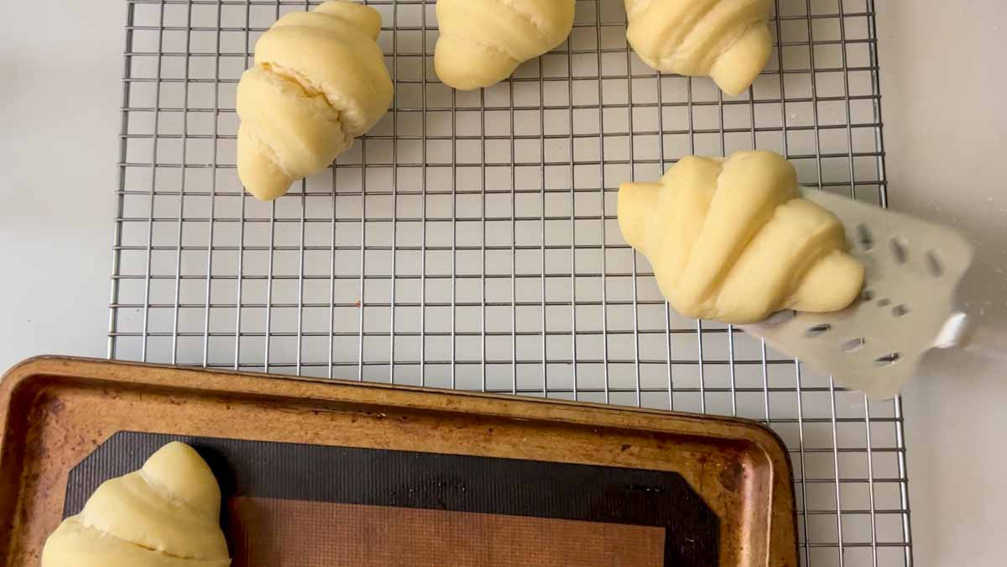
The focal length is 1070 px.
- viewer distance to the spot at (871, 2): 0.502 m
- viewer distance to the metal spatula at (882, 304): 0.457 m
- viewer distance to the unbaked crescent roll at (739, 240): 0.440 m
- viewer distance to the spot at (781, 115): 0.500 m
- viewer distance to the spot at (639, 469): 0.468 m
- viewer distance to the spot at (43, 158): 0.515 m
